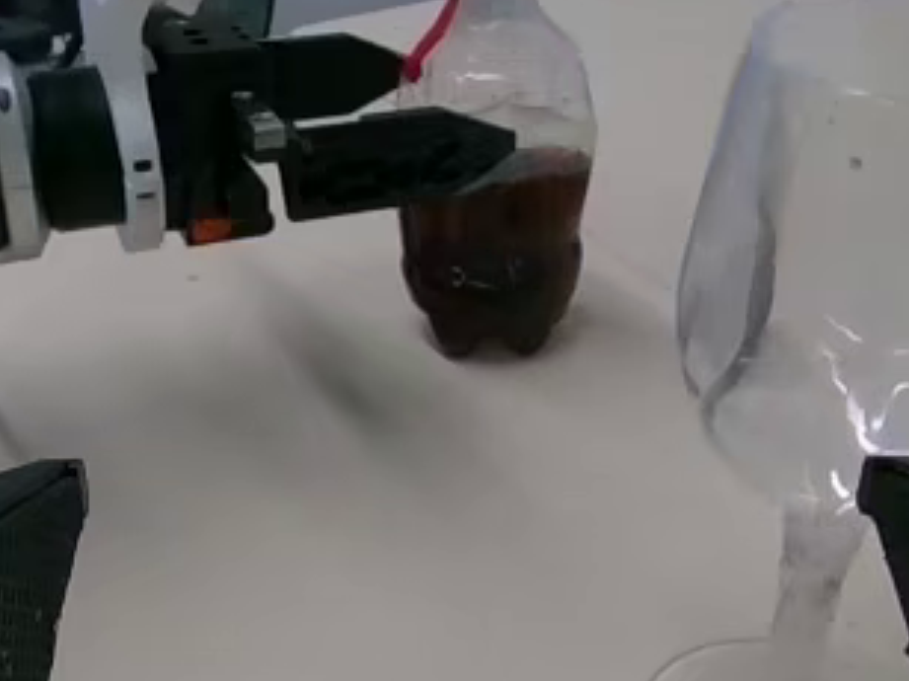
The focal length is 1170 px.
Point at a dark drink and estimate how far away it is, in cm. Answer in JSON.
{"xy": [495, 253], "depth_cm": 40.1}
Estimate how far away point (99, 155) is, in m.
0.329
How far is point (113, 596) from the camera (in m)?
0.346
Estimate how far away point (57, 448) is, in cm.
40.5
